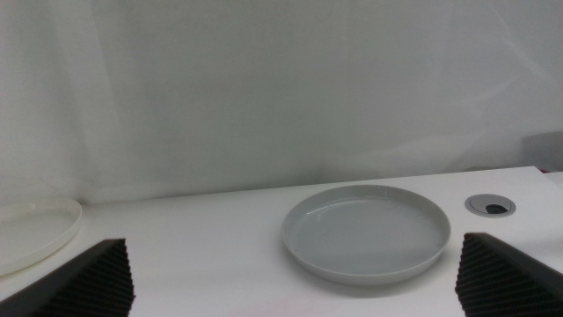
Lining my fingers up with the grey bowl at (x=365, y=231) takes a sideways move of 9 centimetres right.
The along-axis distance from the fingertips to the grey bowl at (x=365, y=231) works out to 31 centimetres.
